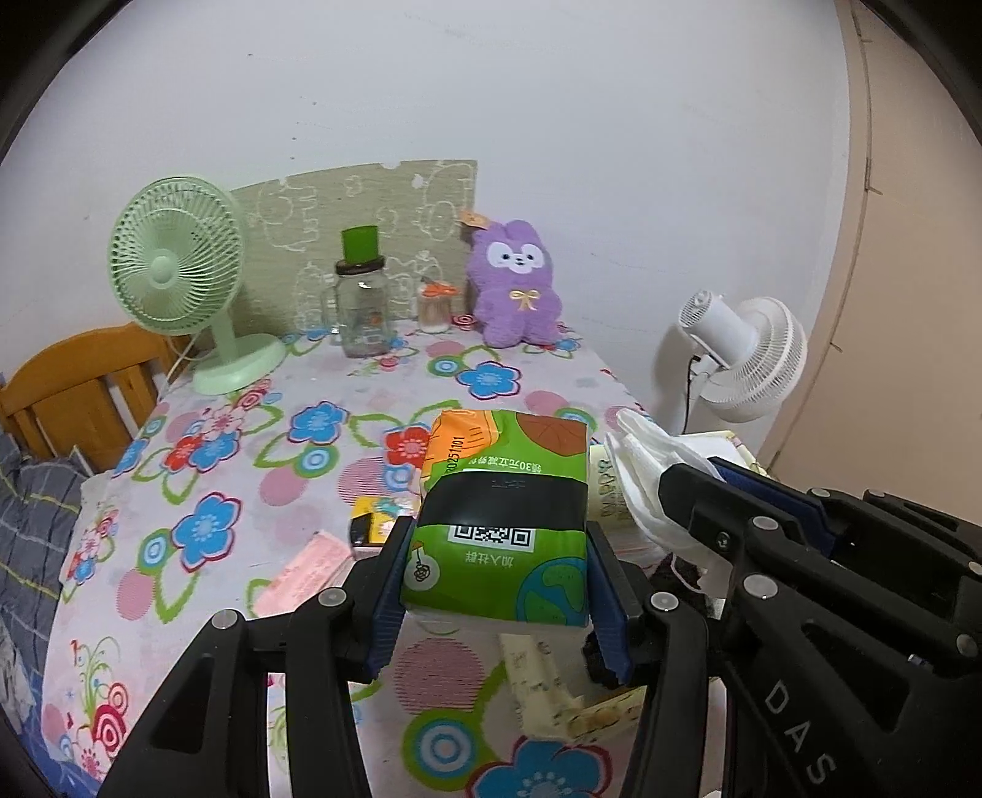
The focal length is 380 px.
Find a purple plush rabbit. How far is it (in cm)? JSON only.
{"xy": [519, 283], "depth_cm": 52.9}
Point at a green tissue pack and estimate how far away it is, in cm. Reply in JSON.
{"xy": [503, 498], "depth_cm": 10.6}
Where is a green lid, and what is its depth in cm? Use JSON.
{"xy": [360, 245], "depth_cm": 43.6}
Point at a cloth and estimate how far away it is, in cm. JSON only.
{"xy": [650, 466], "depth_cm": 13.0}
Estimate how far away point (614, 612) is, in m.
0.07
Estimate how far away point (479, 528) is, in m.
0.10
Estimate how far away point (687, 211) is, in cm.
61.5
